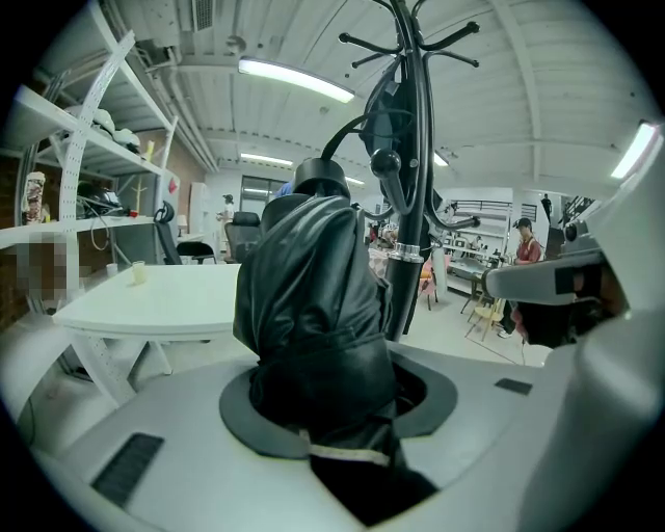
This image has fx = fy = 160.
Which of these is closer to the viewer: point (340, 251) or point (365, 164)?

The closer one is point (340, 251).

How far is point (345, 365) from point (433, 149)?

I get 29.6 centimetres.

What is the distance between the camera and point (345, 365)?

6.6 centimetres or so.

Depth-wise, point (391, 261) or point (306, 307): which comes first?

That's point (306, 307).

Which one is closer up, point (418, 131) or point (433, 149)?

Point (418, 131) is in front.

